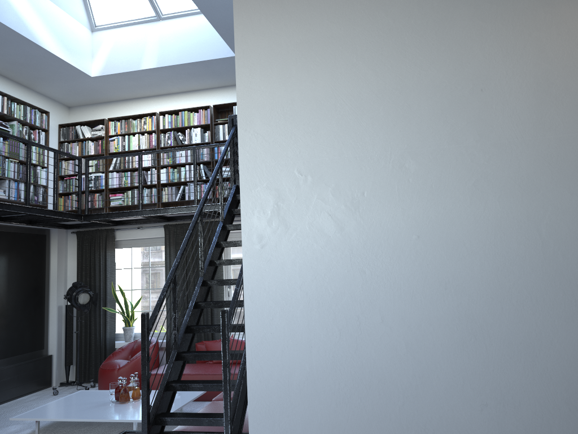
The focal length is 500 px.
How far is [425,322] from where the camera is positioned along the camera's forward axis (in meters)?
2.52

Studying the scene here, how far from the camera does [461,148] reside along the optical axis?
259 cm

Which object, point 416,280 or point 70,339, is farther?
point 70,339

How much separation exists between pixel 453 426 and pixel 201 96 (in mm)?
6639

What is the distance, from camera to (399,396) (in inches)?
98.5

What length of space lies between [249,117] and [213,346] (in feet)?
15.9

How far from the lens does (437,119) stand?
2.64m

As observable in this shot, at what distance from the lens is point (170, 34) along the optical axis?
7137 millimetres

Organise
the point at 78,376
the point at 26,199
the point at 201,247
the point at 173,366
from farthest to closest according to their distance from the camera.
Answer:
the point at 78,376 → the point at 26,199 → the point at 201,247 → the point at 173,366

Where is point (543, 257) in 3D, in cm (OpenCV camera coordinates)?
(124, 30, 244)

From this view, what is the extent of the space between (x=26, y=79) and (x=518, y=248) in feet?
23.6

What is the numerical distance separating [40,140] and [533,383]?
23.7ft

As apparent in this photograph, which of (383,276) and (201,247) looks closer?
(383,276)

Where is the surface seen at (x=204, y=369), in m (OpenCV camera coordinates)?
(-1.10, 2.24, 6.48)

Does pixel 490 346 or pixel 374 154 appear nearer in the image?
pixel 490 346

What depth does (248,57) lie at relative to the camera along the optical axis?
2.92 meters

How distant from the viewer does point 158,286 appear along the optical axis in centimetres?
796

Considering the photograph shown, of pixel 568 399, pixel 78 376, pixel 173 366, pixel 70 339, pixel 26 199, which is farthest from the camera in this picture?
pixel 70 339

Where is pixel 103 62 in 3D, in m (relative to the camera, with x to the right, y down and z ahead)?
(-2.72, -1.97, 7.32)

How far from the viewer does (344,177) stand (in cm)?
270

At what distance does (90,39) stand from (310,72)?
5.72 metres

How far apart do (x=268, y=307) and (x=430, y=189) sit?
1063mm

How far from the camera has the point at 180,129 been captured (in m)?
7.87
